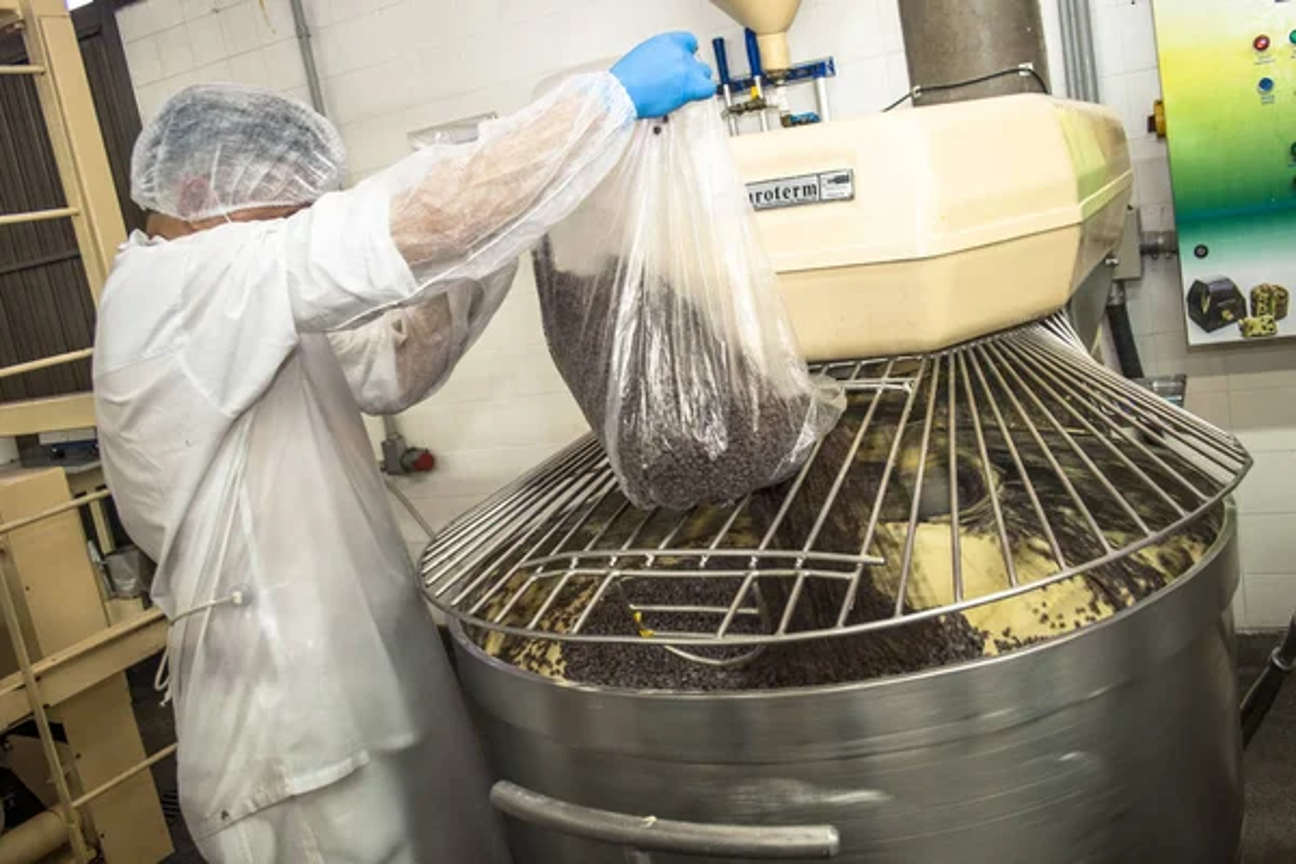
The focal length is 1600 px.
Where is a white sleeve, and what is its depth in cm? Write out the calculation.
Position in the image: (454, 208)
Edges: (290, 299), (631, 109)
Apparent size = √((631 - 290)² + (299 - 109)²) = 390 px
True size ≈ 49.1 cm
Distance from the camera = focal length × true size / apparent size = 1600 × 49.1 / 390 = 201.4 cm
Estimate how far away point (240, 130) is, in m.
2.446
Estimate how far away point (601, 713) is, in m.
1.832
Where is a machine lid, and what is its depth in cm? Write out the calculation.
Position in the image: (869, 519)
Edges: (428, 597), (1245, 454)
Apparent size = √((1245 - 428)² + (597 - 454)²) = 829 px
True size ≈ 109.2 cm
Distance from the camera = focal length × true size / apparent size = 1600 × 109.2 / 829 = 210.8 cm
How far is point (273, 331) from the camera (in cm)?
217.2
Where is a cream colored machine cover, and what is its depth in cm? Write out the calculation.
Position in the image: (936, 221)
Edges: (767, 247), (1130, 182)
Apparent size = √((1130 - 767)² + (247 - 182)²) = 369 px
True size ≈ 44.2 cm
Distance from the camera = focal length × true size / apparent size = 1600 × 44.2 / 369 = 191.7 cm
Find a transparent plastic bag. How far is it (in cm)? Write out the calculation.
Position in the image: (679, 325)
Edges: (636, 130), (722, 502)
Apparent size = √((722 - 636)² + (502 - 130)²) = 382 px
True size ≈ 46.0 cm
Distance from the camera = focal length × true size / apparent size = 1600 × 46.0 / 382 = 192.7 cm
